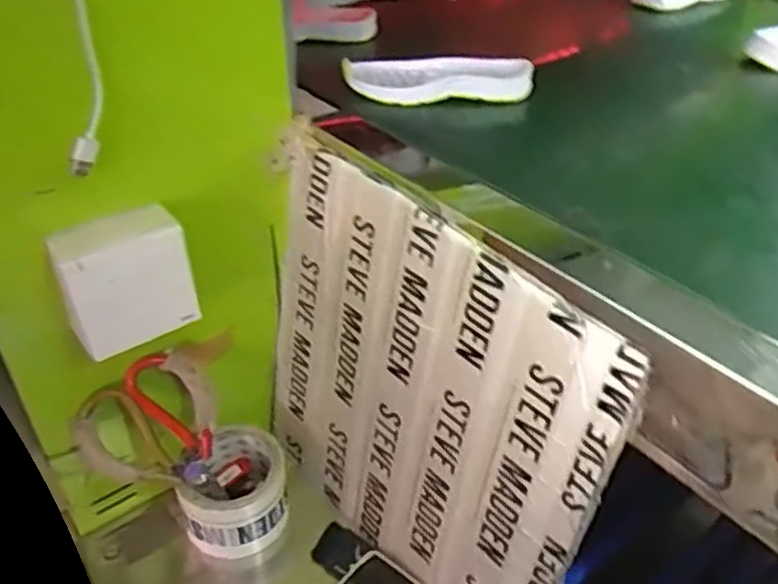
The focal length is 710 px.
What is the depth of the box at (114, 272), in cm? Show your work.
Edge pixels: (106, 216), (148, 341)
Physical span ≈ 9.7 cm
Span in the image = √((148 - 106)² + (341 - 216)²) = 132 px
Depth = focal length × physical span / span in the image = 710 × 9.7 / 132 = 52.2 cm
